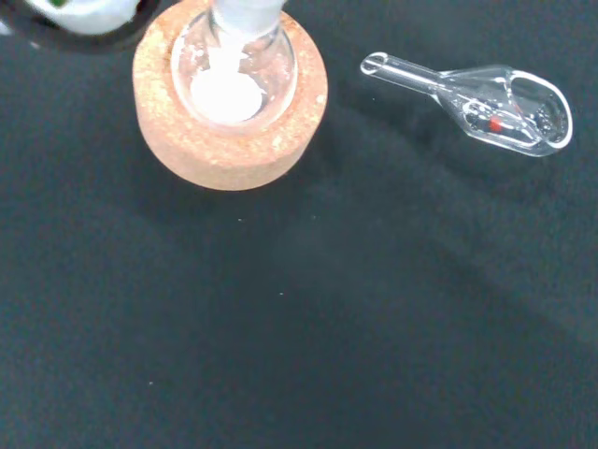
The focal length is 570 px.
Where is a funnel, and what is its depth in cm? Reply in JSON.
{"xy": [507, 108], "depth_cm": 27.1}
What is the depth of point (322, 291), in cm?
24.7
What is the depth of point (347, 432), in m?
0.233
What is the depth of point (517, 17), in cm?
31.6
